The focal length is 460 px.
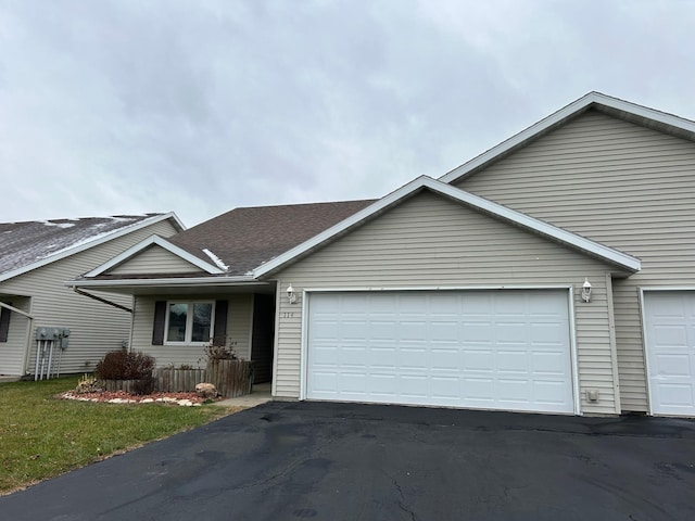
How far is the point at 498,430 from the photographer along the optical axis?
6660 mm

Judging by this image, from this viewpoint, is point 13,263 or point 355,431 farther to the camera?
point 13,263

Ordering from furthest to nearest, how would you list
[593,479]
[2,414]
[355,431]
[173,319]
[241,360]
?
[173,319], [241,360], [2,414], [355,431], [593,479]

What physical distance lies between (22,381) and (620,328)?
15.8 metres

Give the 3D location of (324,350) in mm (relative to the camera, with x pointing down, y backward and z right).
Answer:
(1758, -9039, -458)

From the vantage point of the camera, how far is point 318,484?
4457 mm

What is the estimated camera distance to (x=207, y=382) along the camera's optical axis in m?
9.79

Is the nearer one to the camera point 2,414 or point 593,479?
point 593,479

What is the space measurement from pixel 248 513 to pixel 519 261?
6.23 metres

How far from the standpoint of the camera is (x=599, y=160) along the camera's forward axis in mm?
9367

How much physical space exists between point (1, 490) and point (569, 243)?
322 inches

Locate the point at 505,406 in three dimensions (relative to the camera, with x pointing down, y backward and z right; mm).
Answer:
(2556, -8062, 2765)

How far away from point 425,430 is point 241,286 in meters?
5.75

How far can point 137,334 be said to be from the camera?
508 inches

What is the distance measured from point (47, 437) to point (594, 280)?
8.68 metres

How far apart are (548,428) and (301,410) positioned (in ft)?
13.1

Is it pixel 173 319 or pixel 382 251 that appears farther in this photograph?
pixel 173 319

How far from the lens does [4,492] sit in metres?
4.27

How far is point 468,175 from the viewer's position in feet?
33.3

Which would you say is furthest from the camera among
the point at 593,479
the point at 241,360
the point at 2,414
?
the point at 241,360

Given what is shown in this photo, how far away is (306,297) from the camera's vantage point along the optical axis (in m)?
9.23

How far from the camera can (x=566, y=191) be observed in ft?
31.1

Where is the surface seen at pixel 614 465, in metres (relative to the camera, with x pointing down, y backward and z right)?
(2.27, -5.11, 2.96)
